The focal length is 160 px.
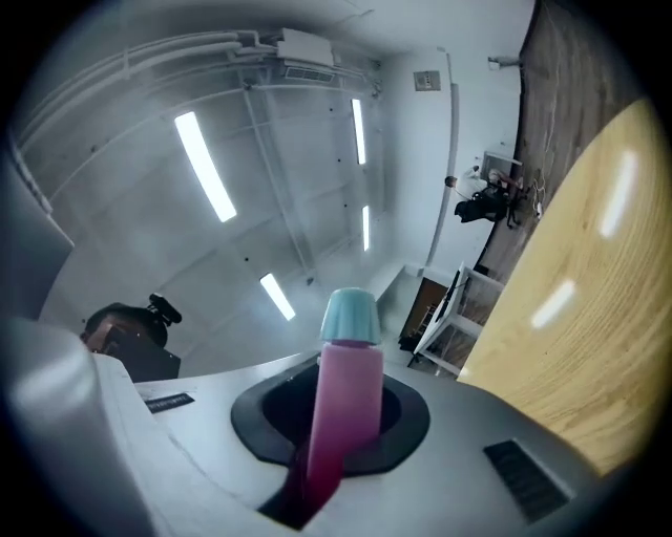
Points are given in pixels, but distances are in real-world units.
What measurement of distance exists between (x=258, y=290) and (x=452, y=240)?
6.343m

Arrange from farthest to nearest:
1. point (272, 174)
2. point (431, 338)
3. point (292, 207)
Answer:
point (292, 207) > point (272, 174) > point (431, 338)

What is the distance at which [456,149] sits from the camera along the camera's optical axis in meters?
3.089

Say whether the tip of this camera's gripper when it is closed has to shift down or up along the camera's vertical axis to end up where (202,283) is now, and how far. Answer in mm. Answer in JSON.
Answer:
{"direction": "down", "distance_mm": 230}

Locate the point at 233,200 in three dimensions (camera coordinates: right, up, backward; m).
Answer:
(-1.971, 1.361, -2.658)

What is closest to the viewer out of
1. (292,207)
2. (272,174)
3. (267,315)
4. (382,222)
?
(272,174)

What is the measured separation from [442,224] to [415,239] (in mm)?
1210

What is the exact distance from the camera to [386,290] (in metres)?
6.135

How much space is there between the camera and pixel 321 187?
12.682 ft

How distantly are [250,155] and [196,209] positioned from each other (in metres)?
1.419

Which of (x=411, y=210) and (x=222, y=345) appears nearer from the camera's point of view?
(x=222, y=345)

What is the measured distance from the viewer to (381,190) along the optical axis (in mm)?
5357

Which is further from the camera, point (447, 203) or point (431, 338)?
point (447, 203)

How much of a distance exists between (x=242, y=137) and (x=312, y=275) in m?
3.967

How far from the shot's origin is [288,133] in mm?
2641

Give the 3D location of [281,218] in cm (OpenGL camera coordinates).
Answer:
(-125.5, 123.1, -357.3)

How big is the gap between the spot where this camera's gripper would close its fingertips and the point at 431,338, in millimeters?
1574

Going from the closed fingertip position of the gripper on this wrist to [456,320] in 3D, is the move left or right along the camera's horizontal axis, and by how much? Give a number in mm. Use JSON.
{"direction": "right", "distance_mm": 910}

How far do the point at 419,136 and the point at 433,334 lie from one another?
5183 mm

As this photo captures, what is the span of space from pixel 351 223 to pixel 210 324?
16.675ft

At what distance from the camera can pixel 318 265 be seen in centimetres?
502.1

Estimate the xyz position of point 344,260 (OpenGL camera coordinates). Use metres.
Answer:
(0.365, 0.365, -5.832)

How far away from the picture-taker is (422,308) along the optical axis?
7.317 meters

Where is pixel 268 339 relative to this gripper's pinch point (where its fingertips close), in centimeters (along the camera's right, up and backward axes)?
(-214.7, -217.2, -460.2)

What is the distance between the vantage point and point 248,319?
13.269 ft

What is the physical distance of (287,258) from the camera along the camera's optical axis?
416.0 centimetres
